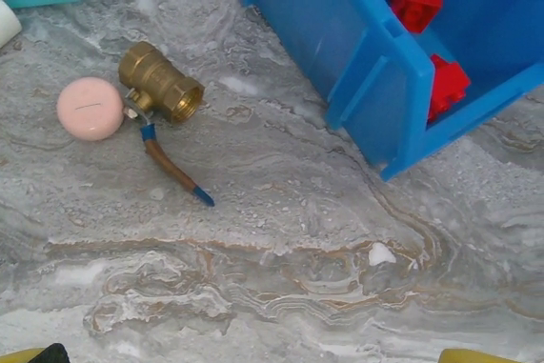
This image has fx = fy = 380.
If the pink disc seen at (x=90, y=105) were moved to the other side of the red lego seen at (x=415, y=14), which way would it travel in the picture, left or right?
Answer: Right.
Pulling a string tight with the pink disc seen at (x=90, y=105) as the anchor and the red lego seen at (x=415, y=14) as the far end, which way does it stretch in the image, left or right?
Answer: Right.
